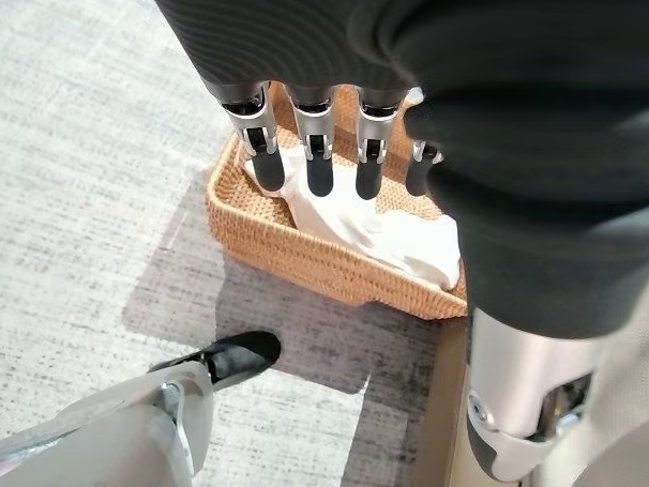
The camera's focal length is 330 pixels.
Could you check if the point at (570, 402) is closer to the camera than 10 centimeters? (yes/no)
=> yes
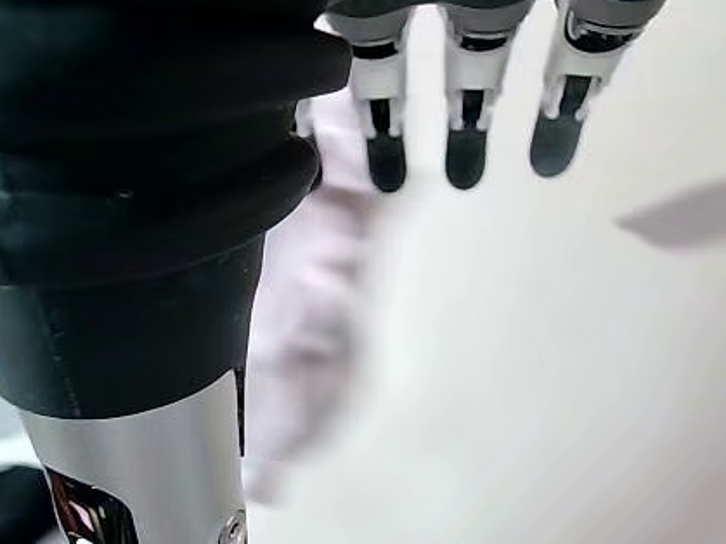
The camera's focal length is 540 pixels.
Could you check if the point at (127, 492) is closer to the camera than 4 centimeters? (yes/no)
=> no
